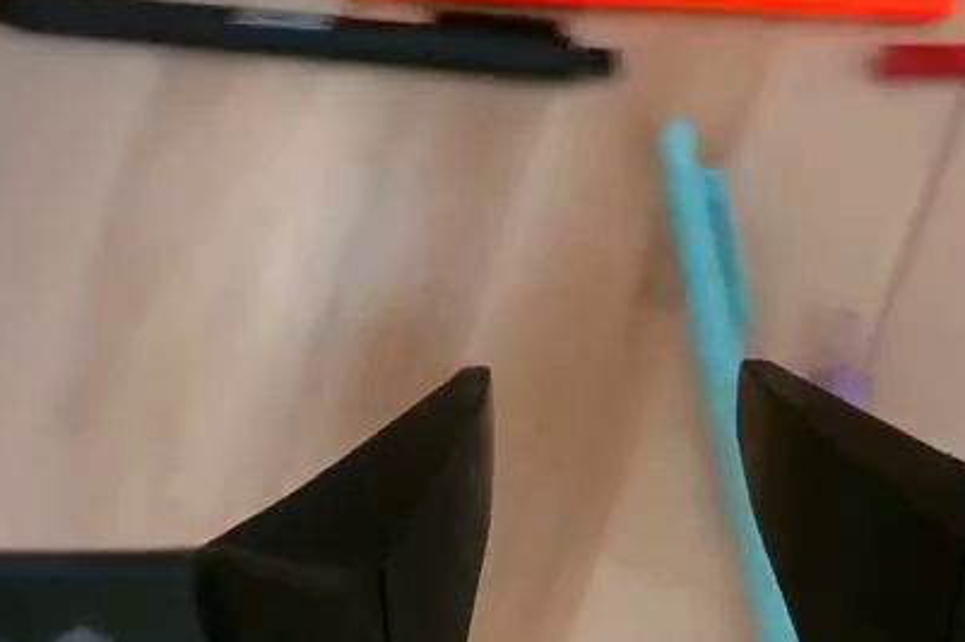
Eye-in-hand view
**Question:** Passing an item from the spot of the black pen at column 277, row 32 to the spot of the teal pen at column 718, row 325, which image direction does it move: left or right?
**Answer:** Right.

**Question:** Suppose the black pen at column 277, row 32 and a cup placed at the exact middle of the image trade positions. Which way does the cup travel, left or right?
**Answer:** Left.

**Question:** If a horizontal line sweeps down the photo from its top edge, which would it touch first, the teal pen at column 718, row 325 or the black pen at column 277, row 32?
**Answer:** The black pen.

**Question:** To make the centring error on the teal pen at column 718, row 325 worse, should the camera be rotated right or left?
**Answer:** Left.

